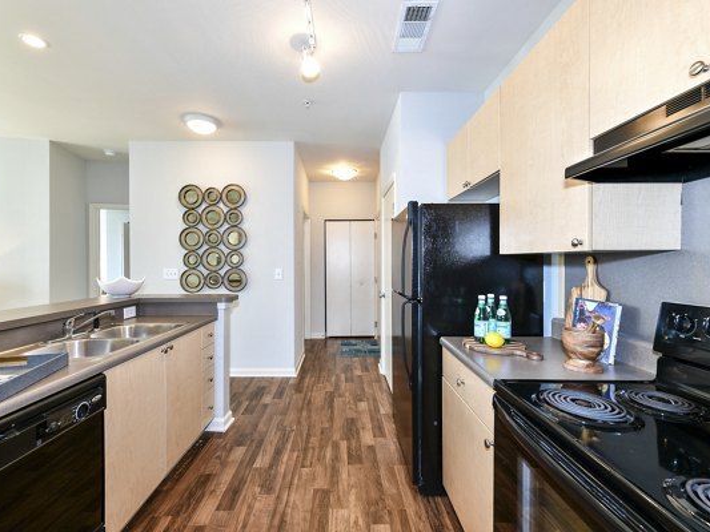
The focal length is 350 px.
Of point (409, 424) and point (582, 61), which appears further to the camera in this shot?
point (409, 424)

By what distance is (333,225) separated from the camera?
5.85 meters

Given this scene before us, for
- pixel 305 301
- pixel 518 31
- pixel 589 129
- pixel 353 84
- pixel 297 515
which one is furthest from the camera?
pixel 305 301

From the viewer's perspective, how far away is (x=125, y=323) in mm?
2240

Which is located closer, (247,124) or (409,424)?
(409,424)

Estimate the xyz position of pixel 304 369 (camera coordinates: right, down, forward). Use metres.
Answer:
(-0.63, 1.26, 4.21)

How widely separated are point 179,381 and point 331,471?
109 centimetres

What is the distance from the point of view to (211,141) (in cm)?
390

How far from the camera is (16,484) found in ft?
3.22

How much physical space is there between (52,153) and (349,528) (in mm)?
4978

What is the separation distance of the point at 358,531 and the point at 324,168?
4392 mm

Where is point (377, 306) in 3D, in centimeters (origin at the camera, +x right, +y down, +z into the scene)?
(37, 68, 578)

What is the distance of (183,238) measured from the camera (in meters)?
3.88

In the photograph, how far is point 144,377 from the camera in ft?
5.54

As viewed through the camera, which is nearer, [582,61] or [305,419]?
[582,61]

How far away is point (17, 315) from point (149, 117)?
2444mm

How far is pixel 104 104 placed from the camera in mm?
3002

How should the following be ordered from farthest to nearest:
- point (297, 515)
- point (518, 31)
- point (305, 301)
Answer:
point (305, 301) > point (518, 31) > point (297, 515)

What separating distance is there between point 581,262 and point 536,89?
2.82ft

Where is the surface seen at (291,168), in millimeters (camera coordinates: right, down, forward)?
(-746, -1133, 3968)

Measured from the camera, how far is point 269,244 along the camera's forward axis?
13.0 feet

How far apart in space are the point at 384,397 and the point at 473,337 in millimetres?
1762

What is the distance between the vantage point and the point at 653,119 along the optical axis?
35.7 inches
